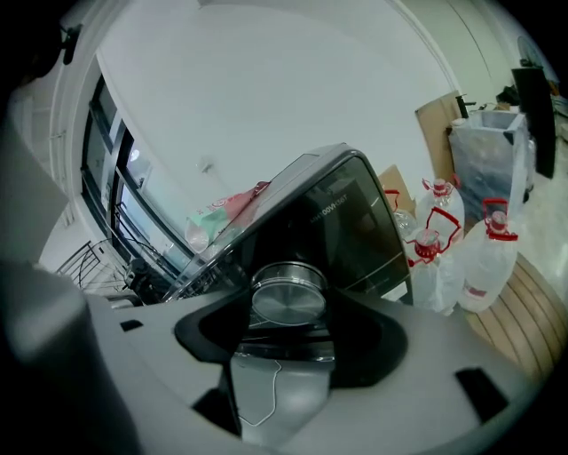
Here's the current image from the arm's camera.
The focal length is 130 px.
The 3D distance between the round silver dial @ (288, 294) and the surface at (245, 189) comes to 34 inches.
In camera coordinates, the round silver dial @ (288, 294) has a depth of 3 inches.
Judging by eye, the surface at (252, 228) is 4 inches from the camera.
The z-distance from the camera to the surface at (185, 231) is 11 inches.
